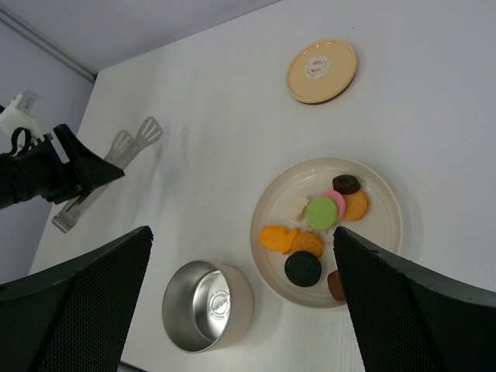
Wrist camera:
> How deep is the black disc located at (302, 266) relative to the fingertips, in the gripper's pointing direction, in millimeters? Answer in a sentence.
Projected onto the approach axis, the distance from the fingertips to the black disc located at (302, 266) comes to 90 millimeters.
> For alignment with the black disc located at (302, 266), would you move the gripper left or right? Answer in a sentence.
To reach the black disc located at (302, 266), the hand has to go right.
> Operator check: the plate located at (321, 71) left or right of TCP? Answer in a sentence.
The lateral correction needed for the plate located at (321, 71) is to the right.
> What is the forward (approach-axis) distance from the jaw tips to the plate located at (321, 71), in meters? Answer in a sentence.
Along the tool axis, the plate located at (321, 71) sits beyond the tool tip by 0.379 meters.
